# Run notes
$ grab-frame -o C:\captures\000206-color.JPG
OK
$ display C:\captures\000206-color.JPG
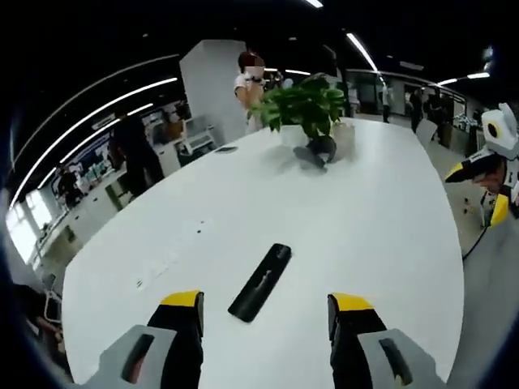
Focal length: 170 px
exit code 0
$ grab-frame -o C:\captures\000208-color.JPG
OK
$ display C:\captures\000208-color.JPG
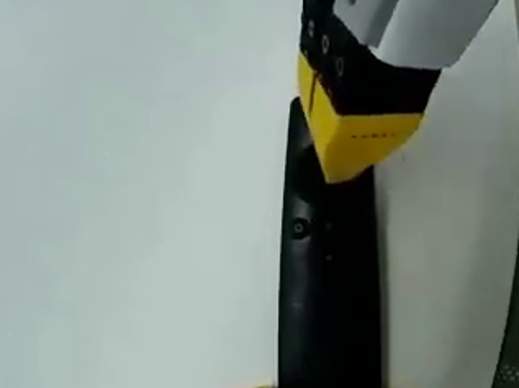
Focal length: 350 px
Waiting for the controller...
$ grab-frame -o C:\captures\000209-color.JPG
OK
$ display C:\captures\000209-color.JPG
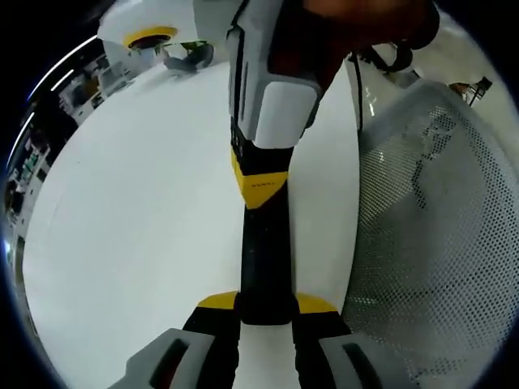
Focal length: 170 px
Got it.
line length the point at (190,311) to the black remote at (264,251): 8 cm
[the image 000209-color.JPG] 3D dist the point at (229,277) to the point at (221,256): 2 cm
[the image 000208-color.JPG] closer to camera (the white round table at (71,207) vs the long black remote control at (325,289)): the long black remote control
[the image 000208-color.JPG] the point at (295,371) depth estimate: 11 cm
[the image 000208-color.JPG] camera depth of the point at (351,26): 6 cm
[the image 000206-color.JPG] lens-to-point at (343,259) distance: 26 cm
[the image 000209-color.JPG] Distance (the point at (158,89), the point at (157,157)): 34 cm
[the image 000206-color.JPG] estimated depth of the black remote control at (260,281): 25 cm
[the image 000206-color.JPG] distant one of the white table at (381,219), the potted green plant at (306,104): the potted green plant
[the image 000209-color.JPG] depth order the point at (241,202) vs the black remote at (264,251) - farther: the point at (241,202)
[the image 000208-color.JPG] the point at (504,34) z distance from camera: 17 cm
